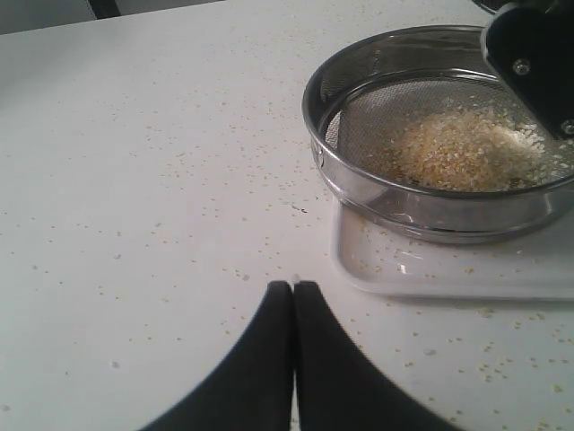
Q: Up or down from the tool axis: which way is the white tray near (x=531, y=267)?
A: down
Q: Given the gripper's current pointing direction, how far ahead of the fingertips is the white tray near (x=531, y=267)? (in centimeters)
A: 13.1
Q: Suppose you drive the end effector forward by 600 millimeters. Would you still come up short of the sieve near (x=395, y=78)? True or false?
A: False.
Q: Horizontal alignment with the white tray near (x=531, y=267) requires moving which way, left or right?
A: right
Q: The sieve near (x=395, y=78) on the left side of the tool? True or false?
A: False.
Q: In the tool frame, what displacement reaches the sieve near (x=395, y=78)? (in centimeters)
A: 9.6 to the right, 3.1 up, 30.3 forward
